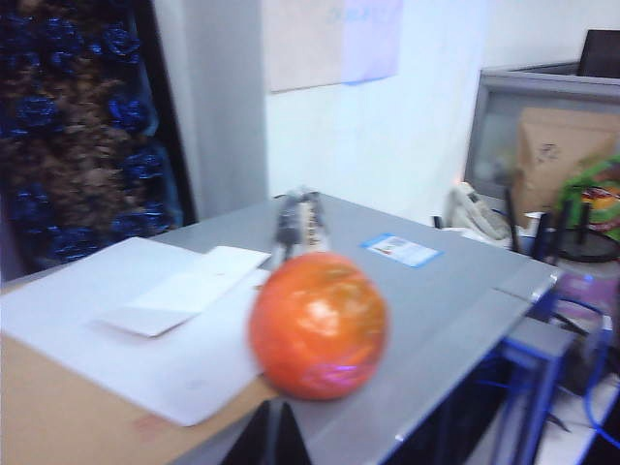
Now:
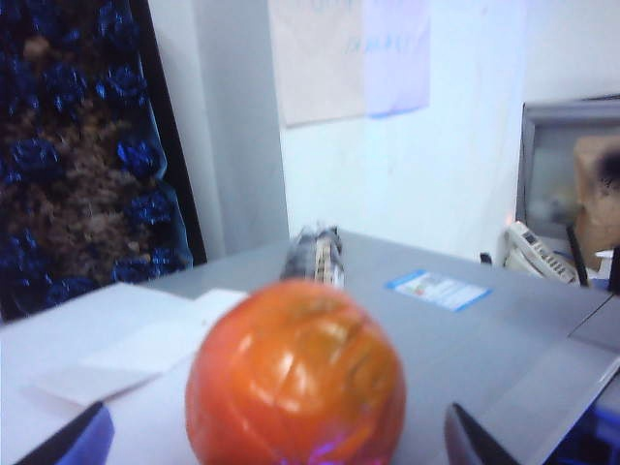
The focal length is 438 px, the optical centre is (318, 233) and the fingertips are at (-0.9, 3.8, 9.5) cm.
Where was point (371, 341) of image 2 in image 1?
[373, 295]
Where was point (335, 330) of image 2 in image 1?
[351, 288]
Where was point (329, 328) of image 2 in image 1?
[347, 287]
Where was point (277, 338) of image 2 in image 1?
[315, 293]
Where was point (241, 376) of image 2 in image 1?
[293, 315]
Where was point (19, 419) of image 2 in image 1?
[96, 346]
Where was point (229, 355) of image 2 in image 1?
[284, 303]
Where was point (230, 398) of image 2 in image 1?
[287, 328]
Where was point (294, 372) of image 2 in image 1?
[327, 313]
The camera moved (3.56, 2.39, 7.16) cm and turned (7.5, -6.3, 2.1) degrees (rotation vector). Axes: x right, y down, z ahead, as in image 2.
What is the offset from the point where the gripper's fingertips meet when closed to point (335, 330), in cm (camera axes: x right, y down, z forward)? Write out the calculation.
Same point in image 1: (351, 288)
Lens distortion: small
With the camera's turn undone = (351, 288) rotated by (-7.5, 6.3, -2.1) degrees = (405, 347)
Parallax in x = 405 - 335 = 70 px
Pixels from centre = 405 - 318 = 87 px
Depth = (focal length · move right - pixels from centre · move ahead) / parallax = (438 · 3.56 - 87 · 7.16) / 70 = (1559.28 - 622.92) / 70 = 936.36 / 70 = 13.4 cm
Right of the camera = (x - centre x) · depth / focal length = (335 - 318) · 13.4 / 438 = 0.5 cm
Down from the camera = (y - centre y) · depth / focal length = (330 - 233) · 13.4 / 438 = 3.0 cm
Offset = (right, down, depth) - fingertips = (0.5, 3.0, 13.4) - (-0.9, 3.8, 9.5) = (1.4, -0.8, 3.9) cm
If I closed now, would that point be between the fingertips? no
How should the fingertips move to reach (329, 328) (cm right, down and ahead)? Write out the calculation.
Same point in image 1: (347, 287)
Lens distortion: small
With the camera's turn undone = (347, 287) rotated by (-7.5, 6.3, -2.1) degrees = (400, 346)
Parallax in x = 400 - 329 = 71 px
Pixels from centre = 400 - 318 = 82 px
Depth = (focal length · move right - pixels from centre · move ahead) / parallax = (438 · 3.56 - 82 · 7.16) / 71 = (1559.28 - 587.12) / 71 = 972.16 / 71 = 13.7 cm
Right of the camera = (x - centre x) · depth / focal length = (329 - 318) · 13.7 / 438 = 0.3 cm
Down from the camera = (y - centre y) · depth / focal length = (328 - 233) · 13.7 / 438 = 3.0 cm
Offset = (right, down, depth) - fingertips = (0.3, 3.0, 13.7) - (-0.9, 3.8, 9.5) = (1.2, -0.8, 4.2) cm
If I closed now, would that point be between the fingertips? no
